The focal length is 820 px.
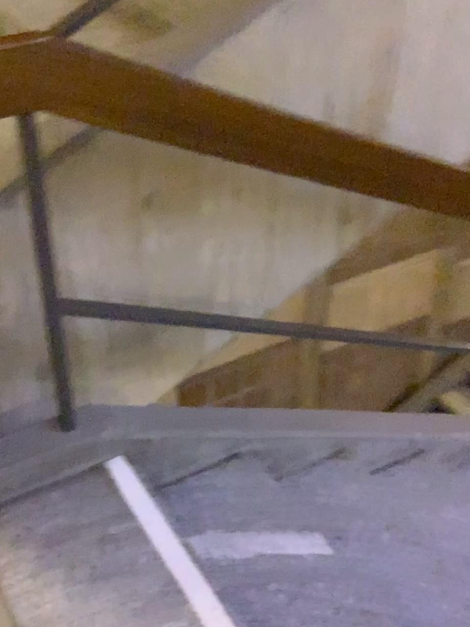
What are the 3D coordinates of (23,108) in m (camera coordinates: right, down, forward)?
(-0.35, -0.34, 1.35)

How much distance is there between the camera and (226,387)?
7.14 ft

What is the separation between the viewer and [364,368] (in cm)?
240

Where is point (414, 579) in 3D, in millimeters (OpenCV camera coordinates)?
(428, 636, 1982)

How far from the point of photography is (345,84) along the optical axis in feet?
6.30

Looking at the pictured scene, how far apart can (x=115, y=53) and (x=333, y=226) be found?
81cm

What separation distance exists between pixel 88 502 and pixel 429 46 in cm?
133

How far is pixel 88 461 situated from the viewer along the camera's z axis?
181 centimetres

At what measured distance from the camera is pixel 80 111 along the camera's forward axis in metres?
1.41

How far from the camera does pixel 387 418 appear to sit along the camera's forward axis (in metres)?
2.47

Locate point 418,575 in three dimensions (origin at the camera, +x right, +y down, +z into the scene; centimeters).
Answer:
(44, 63, 200)

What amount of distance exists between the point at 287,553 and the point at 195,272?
685 millimetres

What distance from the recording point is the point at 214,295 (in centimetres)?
205

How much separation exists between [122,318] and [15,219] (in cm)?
34

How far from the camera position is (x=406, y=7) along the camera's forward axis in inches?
74.9

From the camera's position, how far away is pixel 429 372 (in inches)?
99.7

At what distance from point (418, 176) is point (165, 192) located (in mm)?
612
